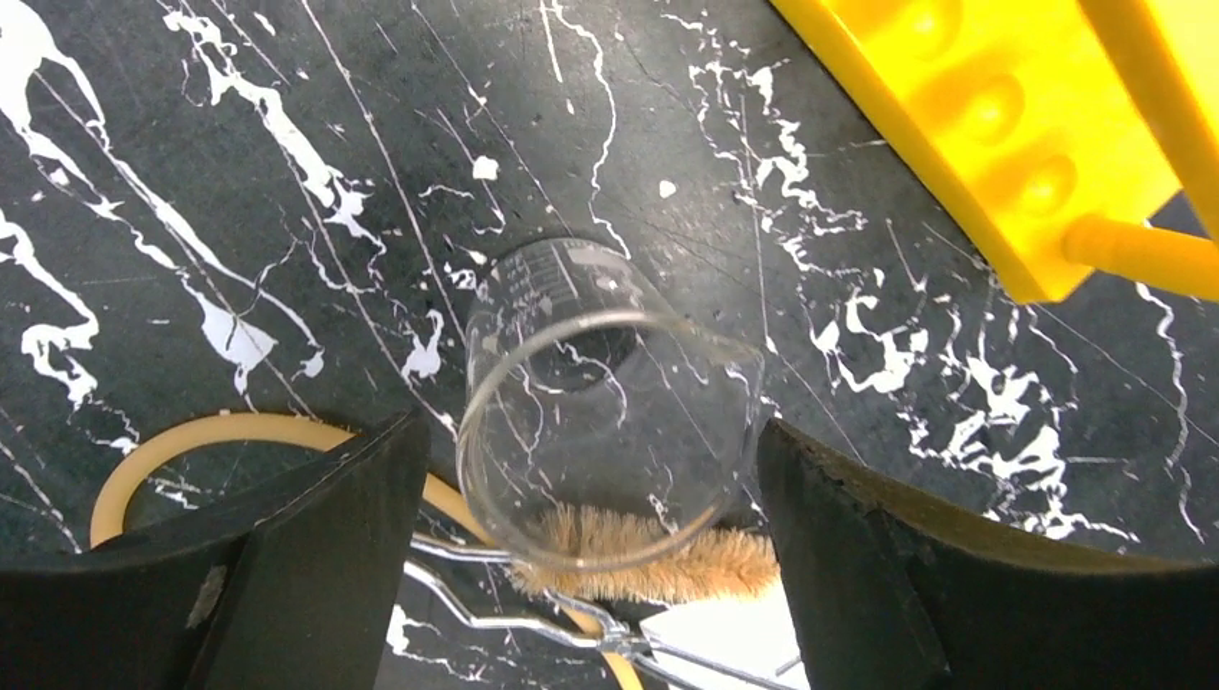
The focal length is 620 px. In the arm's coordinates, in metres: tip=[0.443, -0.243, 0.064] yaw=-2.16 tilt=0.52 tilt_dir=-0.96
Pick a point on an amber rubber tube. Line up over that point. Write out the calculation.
Amber rubber tube: pixel (235, 427)
Where the gripper would land: (564, 362)
Offset right in the image ≈ -0.092 m
Offset up in the image ≈ -0.011 m
Image right, in the arm's axes = (cos(yaw), sin(yaw)) = (cos(-2.16), sin(-2.16)) = (-0.556, -0.831)
Image up, in the arm's axes = (-sin(yaw), cos(yaw)) = (0.831, -0.556)
Move = offset right × image right + offset up × image up = -0.092 × (-0.556, -0.831) + (-0.011) × (0.831, -0.556) = (0.042, 0.083) m
New position = tip + move = (0.443, -0.243) + (0.042, 0.083) = (0.485, -0.160) m
Distance to move = √(0.042² + 0.083²) = 0.093 m
Already lined up (within 0.02 m)? 0.093 ≥ 0.02, so no
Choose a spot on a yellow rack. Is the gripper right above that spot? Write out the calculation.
Yellow rack: pixel (1038, 101)
Where the gripper would land: (564, 362)
Offset right in the image ≈ 0.126 m
Offset up in the image ≈ 0.072 m
Image right, in the arm's axes = (cos(yaw), sin(yaw)) = (cos(-2.16), sin(-2.16)) = (-0.556, -0.831)
Image up, in the arm's axes = (-sin(yaw), cos(yaw)) = (0.831, -0.556)
Move = offset right × image right + offset up × image up = 0.126 × (-0.556, -0.831) + 0.072 × (0.831, -0.556) = (-0.010, -0.145) m
New position = tip + move = (0.443, -0.243) + (-0.010, -0.145) = (0.433, -0.388) m
Distance to move = √((-0.010)² + (-0.145)²) = 0.145 m
Lined up (within 0.02 m)? 0.145 ≥ 0.02, so no
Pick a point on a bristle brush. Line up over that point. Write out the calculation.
Bristle brush: pixel (725, 567)
Where the gripper would land: (564, 362)
Offset right in the image ≈ 0.050 m
Offset up in the image ≈ -0.071 m
Image right, in the arm's axes = (cos(yaw), sin(yaw)) = (cos(-2.16), sin(-2.16)) = (-0.556, -0.831)
Image up, in the arm's axes = (-sin(yaw), cos(yaw)) = (0.831, -0.556)
Move = offset right × image right + offset up × image up = 0.050 × (-0.556, -0.831) + (-0.071) × (0.831, -0.556) = (-0.087, -0.002) m
New position = tip + move = (0.443, -0.243) + (-0.087, -0.002) = (0.356, -0.245) m
Distance to move = √((-0.087)² + (-0.002)²) = 0.087 m
Already lined up (within 0.02 m)? 0.087 ≥ 0.02, so no
